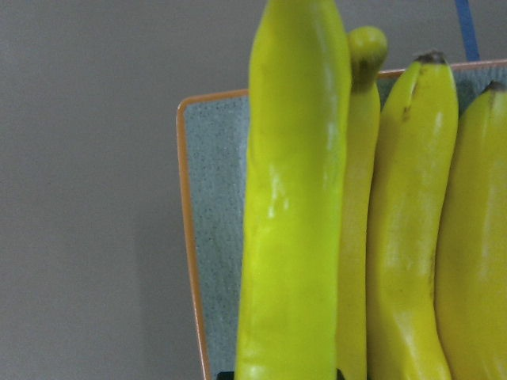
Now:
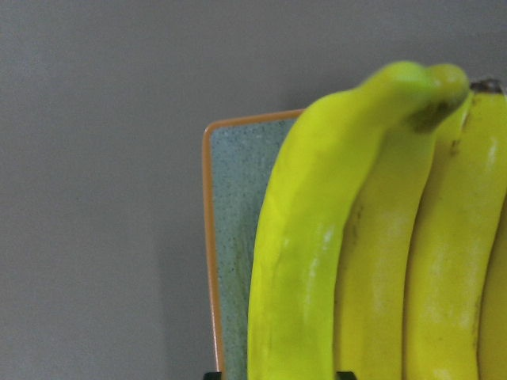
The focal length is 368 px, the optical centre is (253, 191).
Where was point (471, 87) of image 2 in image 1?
[418, 58]
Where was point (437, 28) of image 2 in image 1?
[391, 16]
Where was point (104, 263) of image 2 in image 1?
[83, 247]
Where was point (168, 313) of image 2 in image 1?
[149, 292]
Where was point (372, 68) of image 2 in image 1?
hidden
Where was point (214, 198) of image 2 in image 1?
[189, 170]
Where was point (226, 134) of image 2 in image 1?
[198, 109]
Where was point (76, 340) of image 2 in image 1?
[58, 324]
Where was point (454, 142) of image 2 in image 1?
[405, 108]
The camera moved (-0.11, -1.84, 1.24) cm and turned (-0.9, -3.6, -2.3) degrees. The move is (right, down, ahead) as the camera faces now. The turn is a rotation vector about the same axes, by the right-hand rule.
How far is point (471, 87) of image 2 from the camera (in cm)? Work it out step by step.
Match in image 1: (418, 58)
Lens distortion: small
With the camera's turn undone = (418, 58) rotated by (0.9, 3.6, 2.3) degrees = (453, 55)
Parallax in y = 55 − 87 = -32 px
Pixels from centre = 55 − 191 = -136 px
Depth = (focal length × move down − pixels from centre × move ahead) / parallax = (368 × (-1.84) − (-136) × 1.24) / (-32) = (-677.12 − (-168.64)) / (-32) = -508.48 / (-32) = 15.9 cm
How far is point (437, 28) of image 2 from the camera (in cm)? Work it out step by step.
Match in image 1: (391, 16)
Lens distortion: small
With the camera's turn undone = (391, 16) rotated by (0.9, 3.6, 2.3) degrees = (427, 10)
Parallax in y = 10 − 28 = -18 px
Pixels from centre = 10 − 191 = -181 px
Depth = (focal length × move down − pixels from centre × move ahead) / parallax = (368 × (-1.84) − (-181) × 1.24) / (-18) = (-677.12 − (-224.44)) / (-18) = -452.68 / (-18) = 25.1 cm
